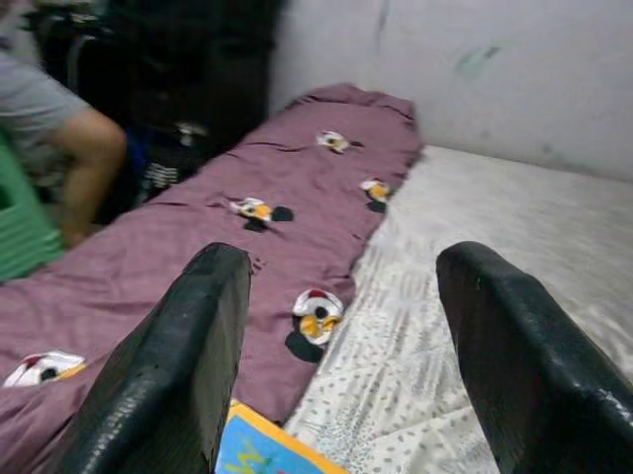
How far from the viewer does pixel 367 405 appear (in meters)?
0.49

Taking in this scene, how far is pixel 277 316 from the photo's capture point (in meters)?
0.57

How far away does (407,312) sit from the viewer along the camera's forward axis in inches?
25.24

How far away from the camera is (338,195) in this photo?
3.053ft

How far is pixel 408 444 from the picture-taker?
0.45 metres

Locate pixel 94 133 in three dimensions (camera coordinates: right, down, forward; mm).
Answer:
(-562, -254, 1025)

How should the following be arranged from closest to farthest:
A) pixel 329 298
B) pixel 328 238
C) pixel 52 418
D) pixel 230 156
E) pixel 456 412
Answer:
1. pixel 52 418
2. pixel 456 412
3. pixel 329 298
4. pixel 328 238
5. pixel 230 156

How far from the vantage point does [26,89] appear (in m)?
0.95

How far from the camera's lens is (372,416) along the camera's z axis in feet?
1.58

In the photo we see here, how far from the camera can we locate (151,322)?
0.213ft

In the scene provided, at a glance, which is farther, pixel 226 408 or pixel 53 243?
pixel 53 243

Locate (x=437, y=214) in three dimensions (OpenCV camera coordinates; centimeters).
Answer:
(28.3, -4.3, 93.2)

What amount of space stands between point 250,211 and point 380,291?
327mm

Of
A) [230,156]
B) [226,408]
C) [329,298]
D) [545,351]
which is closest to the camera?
[545,351]

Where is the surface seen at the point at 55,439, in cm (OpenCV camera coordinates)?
(-23.6, 18.8, 36.9)

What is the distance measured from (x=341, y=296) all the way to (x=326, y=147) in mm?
625

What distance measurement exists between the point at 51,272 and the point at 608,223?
45.92 inches

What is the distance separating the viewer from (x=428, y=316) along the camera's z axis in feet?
2.09

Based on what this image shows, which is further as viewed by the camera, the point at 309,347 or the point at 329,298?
the point at 329,298

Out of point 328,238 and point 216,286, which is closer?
point 216,286

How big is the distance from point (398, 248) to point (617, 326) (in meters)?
0.38

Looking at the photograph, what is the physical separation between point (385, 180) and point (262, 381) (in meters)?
0.66

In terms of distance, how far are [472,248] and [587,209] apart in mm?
1126
